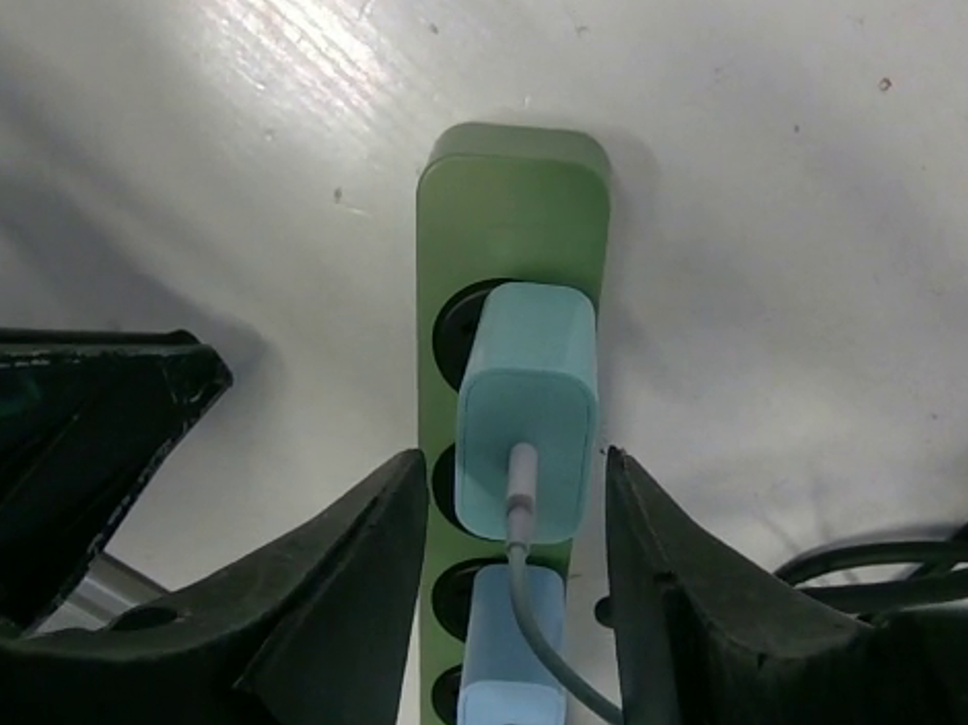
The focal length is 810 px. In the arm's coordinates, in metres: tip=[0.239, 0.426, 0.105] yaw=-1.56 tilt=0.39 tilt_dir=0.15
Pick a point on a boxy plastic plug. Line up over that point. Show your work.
Boxy plastic plug: at (526, 382)
Going straight down, the gripper lands at: (517, 442)
Error right in the picture ≈ 0.001 m
Error up in the picture ≈ 0.012 m
Picture right, in the arm's axes = (cos(yaw), sin(yaw)) = (cos(-1.56), sin(-1.56)) = (0.011, -1.000)
Picture up, in the arm's axes = (-sin(yaw), cos(yaw)) = (1.000, 0.011)
Move = error right · picture right + error up · picture up = 0.001 · (0.011, -1.000) + 0.012 · (1.000, 0.011) = (0.012, -0.001) m
New position = tip + move = (0.239, 0.426) + (0.012, -0.001) = (0.251, 0.425) m
Distance to move = √(0.012² + (-0.001)²) = 0.012 m
Already lined up (within 0.02 m)? 0.012 < 0.02, so yes
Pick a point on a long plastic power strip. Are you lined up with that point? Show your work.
Long plastic power strip: at (511, 178)
Going straight down, the gripper lands at: (517, 442)
Error right in the picture ≈ -0.006 m
Error up in the picture ≈ 0.038 m
Picture right, in the arm's axes = (cos(yaw), sin(yaw)) = (cos(-1.56), sin(-1.56)) = (0.011, -1.000)
Picture up, in the arm's axes = (-sin(yaw), cos(yaw)) = (1.000, 0.011)
Move = error right · picture right + error up · picture up = -0.006 · (0.011, -1.000) + 0.038 · (1.000, 0.011) = (0.038, 0.006) m
New position = tip + move = (0.239, 0.426) + (0.038, 0.006) = (0.277, 0.432) m
Distance to move = √(0.038² + 0.006²) = 0.038 m
Lined up (within 0.02 m)? 0.038 ≥ 0.02, so no
